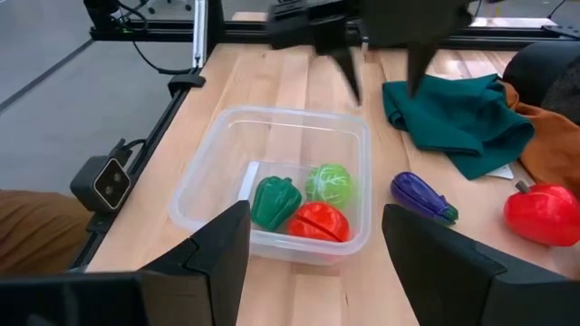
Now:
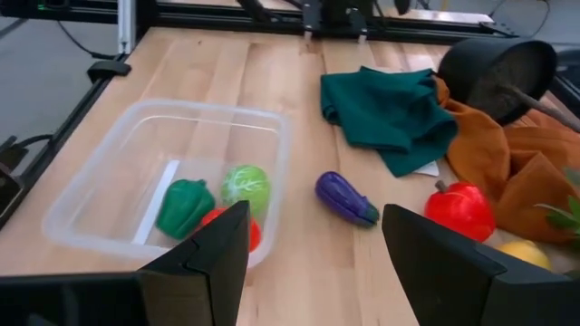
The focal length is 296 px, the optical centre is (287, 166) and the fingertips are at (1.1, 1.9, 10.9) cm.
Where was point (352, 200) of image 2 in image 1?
[430, 199]
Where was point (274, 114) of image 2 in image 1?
[351, 117]
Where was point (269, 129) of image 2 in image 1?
[346, 132]
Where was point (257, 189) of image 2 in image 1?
[343, 184]
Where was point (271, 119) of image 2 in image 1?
[349, 121]
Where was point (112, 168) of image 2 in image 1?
[210, 166]
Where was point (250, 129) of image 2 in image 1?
[328, 132]
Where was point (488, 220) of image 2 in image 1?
[577, 221]
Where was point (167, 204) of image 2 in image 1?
[259, 198]
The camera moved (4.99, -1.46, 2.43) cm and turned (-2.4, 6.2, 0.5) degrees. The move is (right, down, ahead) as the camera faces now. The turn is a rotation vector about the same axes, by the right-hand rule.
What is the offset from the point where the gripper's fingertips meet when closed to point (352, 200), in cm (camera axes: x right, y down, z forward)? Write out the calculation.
Match in image 1: (430, 199)
Lens distortion: small
Corrected for the turn = (430, 199) rotated by (2.4, -6.2, -0.5) degrees = (392, 184)
Shift in x = 392 - 352 = 40 px
Pixels from centre = 392 - 287 = 105 px
Depth = (focal length * move right - pixels from centre * move ahead) / shift = (296 * 4.99 - 105 * 2.43) / 40 = (1477.04 - 255.15) / 40 = 1221.89 / 40 = 30.5 cm
Right of the camera = (x - centre x) * depth / focal length = (352 - 287) * 30.5 / 296 = 6.7 cm
Down from the camera = (y - centre y) * depth / focal length = (200 - 166) * 30.5 / 296 = 3.5 cm
From the fingertips = (right, down, depth) - fingertips = (6.7, 3.5, 30.5) - (1.1, 1.9, 10.9) = (5.6, 1.6, 19.6) cm
Between the fingers? no
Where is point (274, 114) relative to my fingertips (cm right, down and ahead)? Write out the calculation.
Match in image 1: (351, 117)
Lens distortion: small
Corrected for the turn = (351, 117) rotated by (2.4, -6.2, -0.5) degrees = (318, 105)
Shift in x = 318 - 274 = 44 px
Pixels from centre = 318 - 287 = 31 px
Depth = (focal length * move right - pixels from centre * move ahead) / shift = (296 * 4.99 - 31 * 2.43) / 44 = (1477.04 - 75.33) / 44 = 1401.71 / 44 = 31.9 cm
Right of the camera = (x - centre x) * depth / focal length = (274 - 287) * 31.9 / 296 = -1.4 cm
Down from the camera = (y - centre y) * depth / focal length = (114 - 166) * 31.9 / 296 = -5.6 cm
From the fingertips = (right, down, depth) - fingertips = (-1.4, -5.6, 31.9) - (1.1, 1.9, 10.9) = (-2.5, -7.5, 21.0) cm
Between the fingers? no
